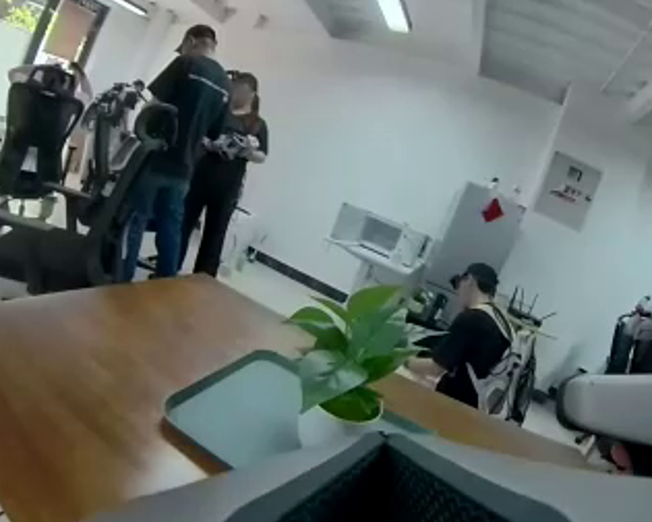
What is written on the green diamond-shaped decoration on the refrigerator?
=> The decoration is red, not green.
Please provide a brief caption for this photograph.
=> An office with people and wooden furniture
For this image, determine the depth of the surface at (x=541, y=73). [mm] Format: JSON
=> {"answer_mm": 2378}
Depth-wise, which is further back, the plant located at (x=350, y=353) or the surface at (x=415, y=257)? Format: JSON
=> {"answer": "surface at (x=415, y=257)"}
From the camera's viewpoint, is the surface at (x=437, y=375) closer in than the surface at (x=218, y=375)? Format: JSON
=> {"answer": false}
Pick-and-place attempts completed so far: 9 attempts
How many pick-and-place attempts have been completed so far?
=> 9 attempts
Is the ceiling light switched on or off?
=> It is switched on.
